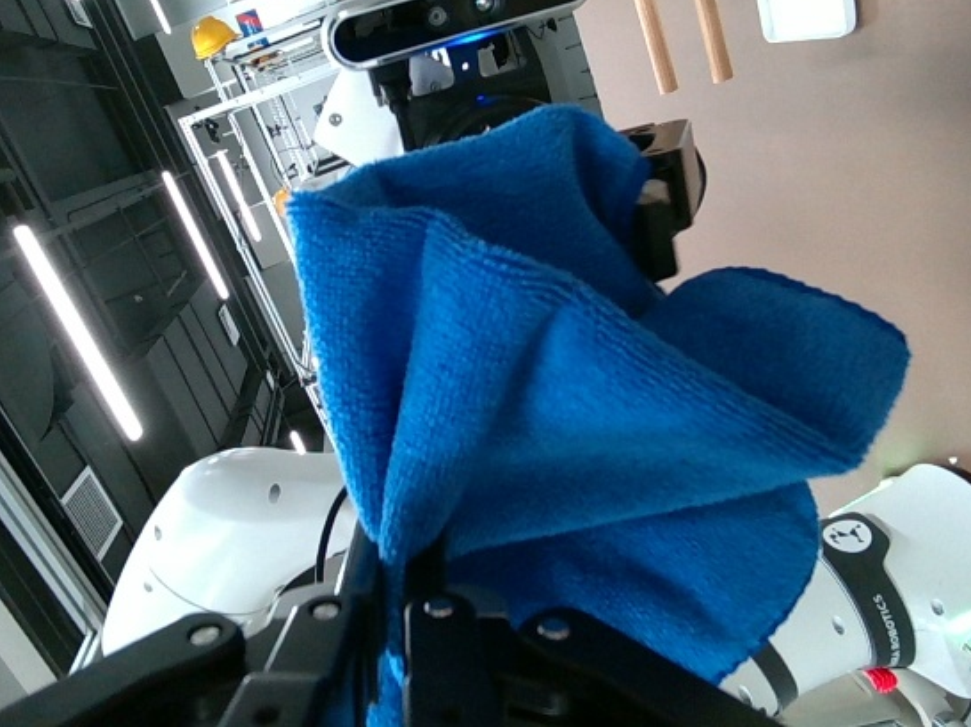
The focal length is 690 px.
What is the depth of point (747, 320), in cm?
15.5
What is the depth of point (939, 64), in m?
0.468
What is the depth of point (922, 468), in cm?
61.4
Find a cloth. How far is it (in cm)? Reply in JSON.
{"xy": [566, 390], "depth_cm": 13.9}
